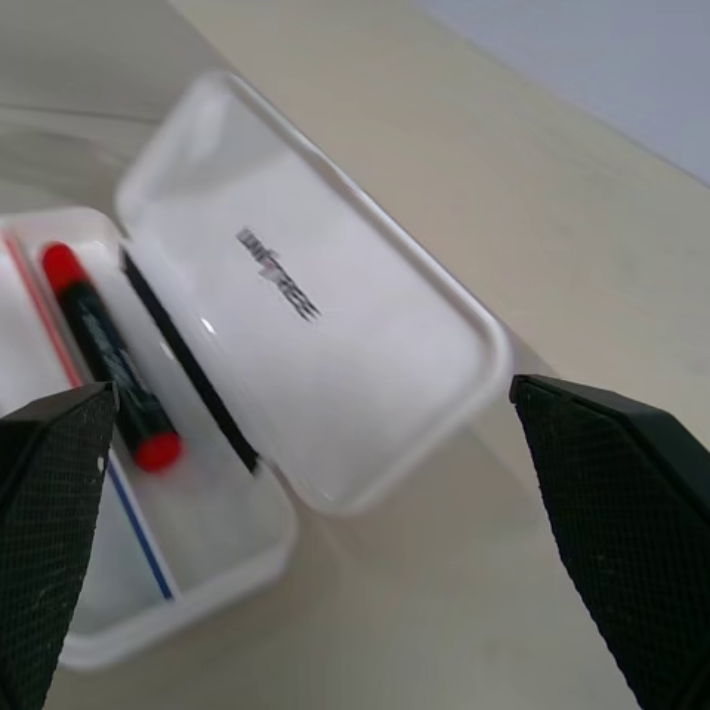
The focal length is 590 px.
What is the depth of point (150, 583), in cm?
18.0
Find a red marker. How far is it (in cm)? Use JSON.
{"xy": [145, 428], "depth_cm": 20.2}
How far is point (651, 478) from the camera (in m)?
0.067
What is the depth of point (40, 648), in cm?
6.9
